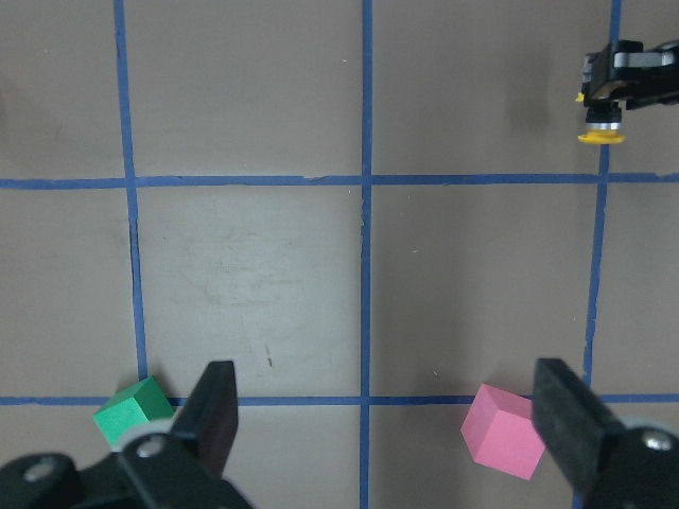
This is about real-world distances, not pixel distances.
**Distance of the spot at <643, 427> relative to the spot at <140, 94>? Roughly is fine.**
Estimated: 50 centimeters.

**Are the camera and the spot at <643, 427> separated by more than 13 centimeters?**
no

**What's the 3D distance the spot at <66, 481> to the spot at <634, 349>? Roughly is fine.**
Close to 57 centimeters.

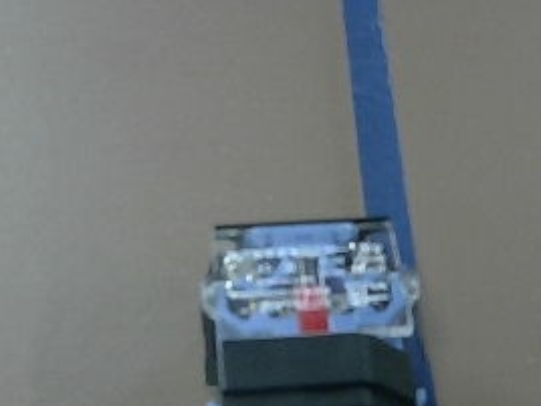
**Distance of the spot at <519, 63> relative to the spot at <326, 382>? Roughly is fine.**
Estimated: 13 centimeters.

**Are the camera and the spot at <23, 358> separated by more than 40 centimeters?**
no

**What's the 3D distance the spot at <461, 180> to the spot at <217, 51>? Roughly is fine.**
Close to 7 centimeters.

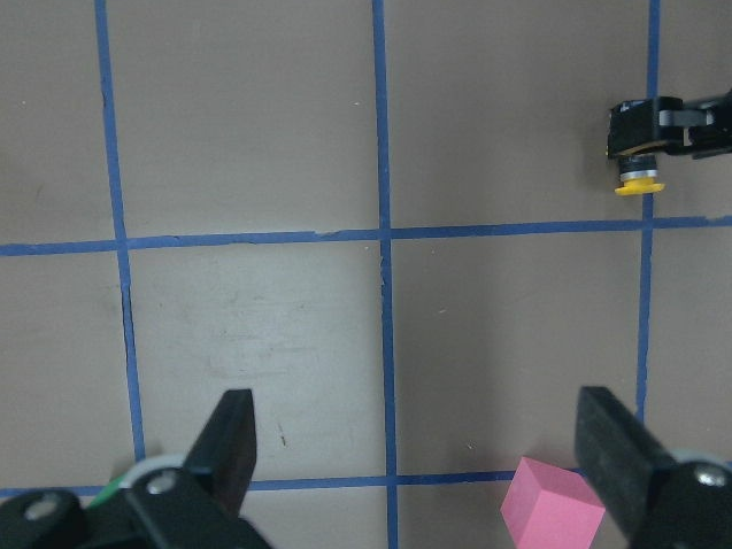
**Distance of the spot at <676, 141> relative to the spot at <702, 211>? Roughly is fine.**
Estimated: 11 centimeters.

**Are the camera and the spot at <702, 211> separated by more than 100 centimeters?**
no

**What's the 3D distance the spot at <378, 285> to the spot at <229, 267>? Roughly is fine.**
Close to 14 centimeters.

